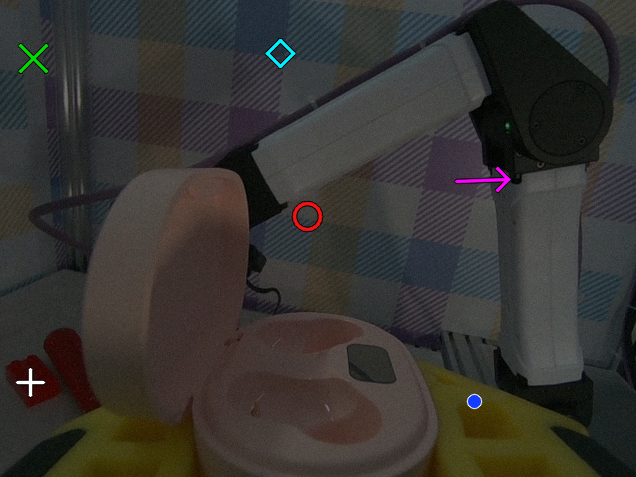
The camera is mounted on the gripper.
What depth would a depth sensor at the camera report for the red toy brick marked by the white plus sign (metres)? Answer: It's 0.426 meters away.
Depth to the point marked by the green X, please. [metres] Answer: About 0.633 meters from the camera.
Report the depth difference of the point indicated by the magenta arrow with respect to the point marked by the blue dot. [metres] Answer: 0.242 meters more distance.
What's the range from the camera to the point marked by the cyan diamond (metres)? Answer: It's 0.641 meters away.
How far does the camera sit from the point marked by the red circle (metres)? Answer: 0.710 meters from the camera.
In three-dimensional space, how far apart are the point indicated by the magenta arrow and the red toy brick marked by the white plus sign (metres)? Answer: About 0.524 meters.
